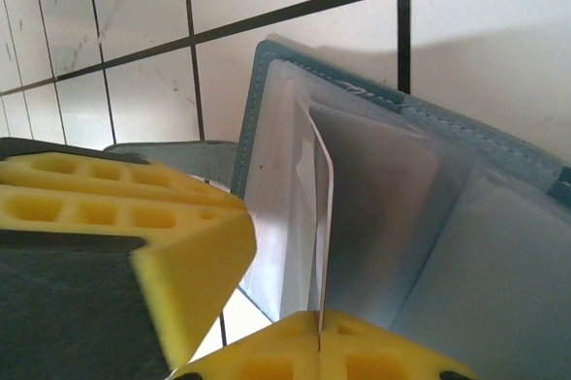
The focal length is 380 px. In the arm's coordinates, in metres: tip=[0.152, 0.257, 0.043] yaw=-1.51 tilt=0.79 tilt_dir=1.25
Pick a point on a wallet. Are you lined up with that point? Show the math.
Wallet: pixel (405, 216)
Spot straight below the gripper: (375, 297)
Gap right in the picture ≈ 0.009 m
Gap up in the picture ≈ 0.026 m
Picture right, in the arm's axes = (cos(yaw), sin(yaw)) = (cos(-1.51), sin(-1.51)) = (0.061, -0.998)
Picture up, in the arm's axes = (-sin(yaw), cos(yaw)) = (0.998, 0.061)
Move = gap right × picture right + gap up × picture up = 0.009 × (0.061, -0.998) + 0.026 × (0.998, 0.061) = (0.026, -0.007) m
Goal = tip + move = (0.152, 0.257) + (0.026, -0.007) = (0.178, 0.250) m
Length of the move = √(0.026² + (-0.007)²) = 0.027 m
Lined up (within 0.02 m)? 0.027 ≥ 0.02, so no
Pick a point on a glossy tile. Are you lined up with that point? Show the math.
Glossy tile: pixel (151, 89)
Spot straight below the gripper: (375, 297)
Gap right in the picture ≈ -0.138 m
Gap up in the picture ≈ 0.068 m
Picture right, in the arm's axes = (cos(yaw), sin(yaw)) = (cos(-1.51), sin(-1.51)) = (0.061, -0.998)
Picture up, in the arm's axes = (-sin(yaw), cos(yaw)) = (0.998, 0.061)
Move = gap right × picture right + gap up × picture up = -0.138 × (0.061, -0.998) + 0.068 × (0.998, 0.061) = (0.059, 0.142) m
Goal = tip + move = (0.152, 0.257) + (0.059, 0.142) = (0.211, 0.399) m
Length of the move = √(0.059² + 0.142²) = 0.154 m
Lined up (within 0.02 m)? 0.154 ≥ 0.02, so no
